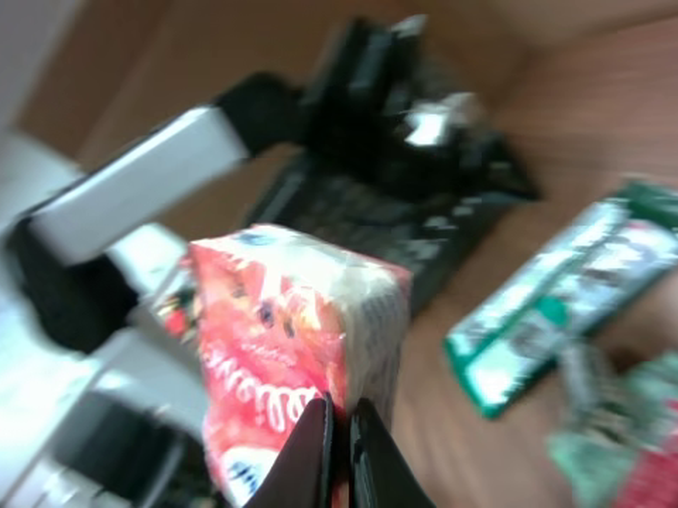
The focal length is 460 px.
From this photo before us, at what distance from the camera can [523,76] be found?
0.891m

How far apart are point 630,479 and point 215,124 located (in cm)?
39.1

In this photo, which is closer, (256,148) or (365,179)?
(256,148)

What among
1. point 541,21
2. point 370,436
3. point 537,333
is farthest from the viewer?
point 541,21

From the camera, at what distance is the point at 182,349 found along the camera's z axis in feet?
1.496

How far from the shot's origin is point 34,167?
210.2cm

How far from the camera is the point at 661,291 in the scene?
1.320 feet

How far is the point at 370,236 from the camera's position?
652mm

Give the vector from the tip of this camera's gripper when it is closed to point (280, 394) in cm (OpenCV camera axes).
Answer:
(-1.5, 0.0, 1.7)

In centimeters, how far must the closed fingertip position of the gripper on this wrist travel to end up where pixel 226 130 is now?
30.4

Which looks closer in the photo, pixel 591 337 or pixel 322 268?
pixel 322 268

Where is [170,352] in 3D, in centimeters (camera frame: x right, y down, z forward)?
(-16.3, 9.5, 44.4)

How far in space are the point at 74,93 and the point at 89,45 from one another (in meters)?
0.093

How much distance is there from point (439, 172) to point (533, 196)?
0.093 metres

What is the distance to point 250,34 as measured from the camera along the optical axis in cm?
88.3

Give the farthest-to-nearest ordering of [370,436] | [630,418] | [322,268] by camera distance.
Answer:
[630,418]
[322,268]
[370,436]

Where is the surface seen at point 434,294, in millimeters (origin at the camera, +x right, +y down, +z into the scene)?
(144, 61, 692)

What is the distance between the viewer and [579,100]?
68.4 centimetres

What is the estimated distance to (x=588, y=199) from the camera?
1.785 ft

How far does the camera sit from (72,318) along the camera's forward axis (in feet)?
1.210

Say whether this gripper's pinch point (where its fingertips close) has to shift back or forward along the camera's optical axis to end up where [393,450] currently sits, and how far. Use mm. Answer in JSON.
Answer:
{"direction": "back", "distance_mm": 25}

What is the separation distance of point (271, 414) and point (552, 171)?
62.6cm

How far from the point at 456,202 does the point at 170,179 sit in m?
0.239

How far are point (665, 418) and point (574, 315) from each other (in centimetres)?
14.0

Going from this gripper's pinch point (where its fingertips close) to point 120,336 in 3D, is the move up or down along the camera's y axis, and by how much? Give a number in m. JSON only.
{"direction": "down", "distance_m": 0.040}

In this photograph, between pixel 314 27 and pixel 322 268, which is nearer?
pixel 322 268

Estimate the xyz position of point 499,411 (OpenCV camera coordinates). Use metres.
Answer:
(0.163, 0.160, 0.462)
